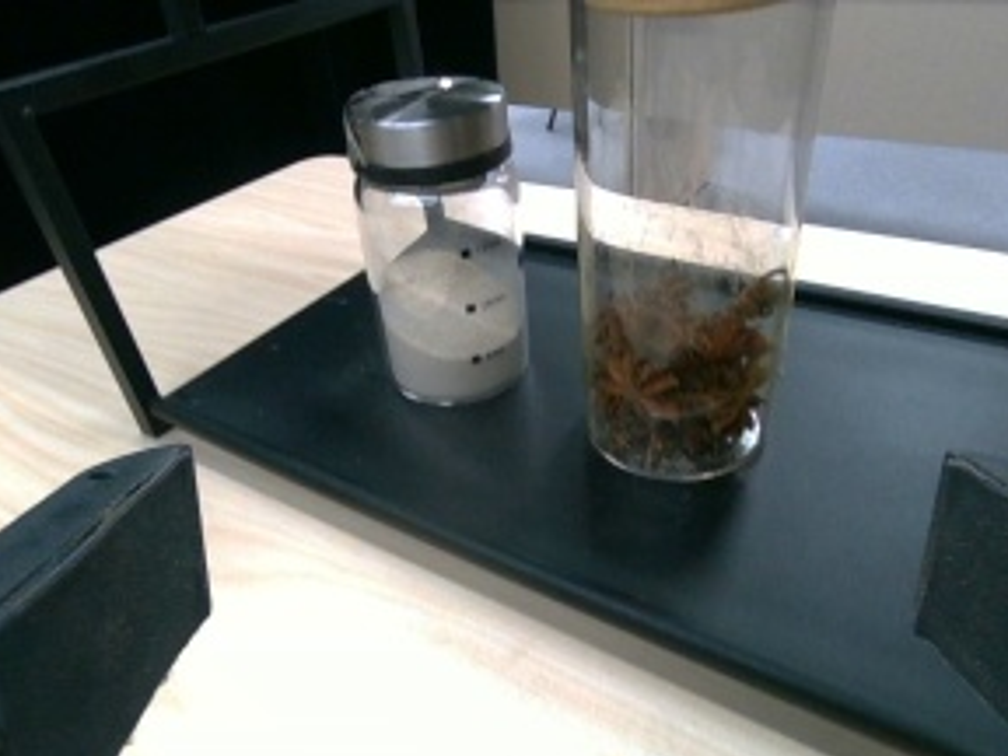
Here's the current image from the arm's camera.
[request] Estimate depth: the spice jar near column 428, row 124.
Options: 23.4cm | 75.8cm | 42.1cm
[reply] 23.4cm
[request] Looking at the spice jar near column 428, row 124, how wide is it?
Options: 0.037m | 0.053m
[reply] 0.053m
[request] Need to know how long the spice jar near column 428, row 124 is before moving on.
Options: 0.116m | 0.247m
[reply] 0.116m
